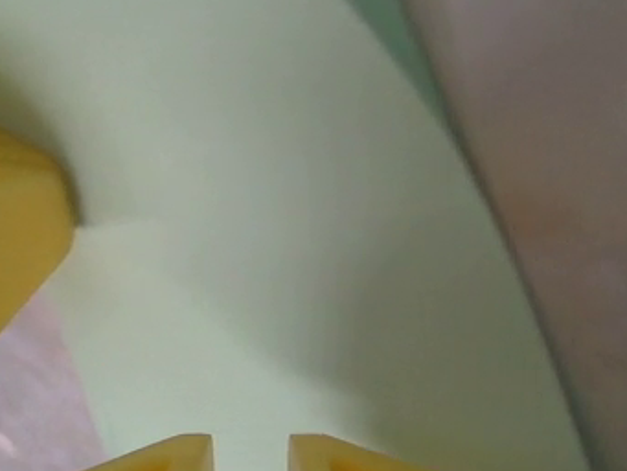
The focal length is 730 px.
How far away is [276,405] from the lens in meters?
0.11

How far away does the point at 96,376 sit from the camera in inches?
5.49

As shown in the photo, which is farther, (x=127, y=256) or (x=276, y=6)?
(x=127, y=256)

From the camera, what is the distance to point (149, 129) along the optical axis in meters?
0.10

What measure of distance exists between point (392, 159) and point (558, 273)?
2.1 centimetres

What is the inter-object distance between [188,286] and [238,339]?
0.01 metres

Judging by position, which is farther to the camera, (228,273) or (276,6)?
(228,273)

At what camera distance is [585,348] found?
3.07 inches

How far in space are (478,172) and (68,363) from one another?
0.10 m

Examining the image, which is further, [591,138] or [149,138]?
[149,138]

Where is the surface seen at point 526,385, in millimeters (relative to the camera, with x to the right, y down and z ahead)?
(24, 17, 84)

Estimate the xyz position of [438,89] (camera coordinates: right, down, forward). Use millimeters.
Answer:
(13, -15, 74)

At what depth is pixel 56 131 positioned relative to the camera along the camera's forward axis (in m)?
0.12

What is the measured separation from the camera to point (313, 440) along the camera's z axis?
88 millimetres

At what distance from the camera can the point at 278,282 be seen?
10.0cm

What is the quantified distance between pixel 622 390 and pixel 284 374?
4.7 centimetres

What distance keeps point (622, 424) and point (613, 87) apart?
36mm

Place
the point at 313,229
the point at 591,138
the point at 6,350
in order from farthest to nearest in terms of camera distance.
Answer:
the point at 6,350
the point at 313,229
the point at 591,138

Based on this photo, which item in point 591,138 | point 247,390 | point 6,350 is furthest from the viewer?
point 6,350

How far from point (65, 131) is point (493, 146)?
0.232ft

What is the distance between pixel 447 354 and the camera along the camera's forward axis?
0.09 meters

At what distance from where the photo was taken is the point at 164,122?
99 mm

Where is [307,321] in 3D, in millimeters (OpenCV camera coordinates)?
(-1, 12, 99)
